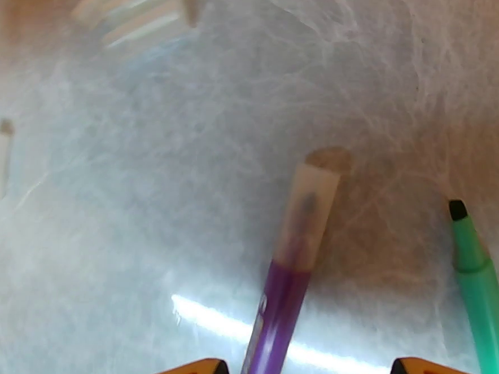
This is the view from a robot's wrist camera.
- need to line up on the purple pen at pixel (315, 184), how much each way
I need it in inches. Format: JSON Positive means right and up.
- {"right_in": 0.2, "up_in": 0.7}
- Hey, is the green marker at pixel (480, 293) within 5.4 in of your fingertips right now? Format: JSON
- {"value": true}
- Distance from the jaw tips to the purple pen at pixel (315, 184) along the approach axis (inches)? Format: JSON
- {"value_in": 2.6}
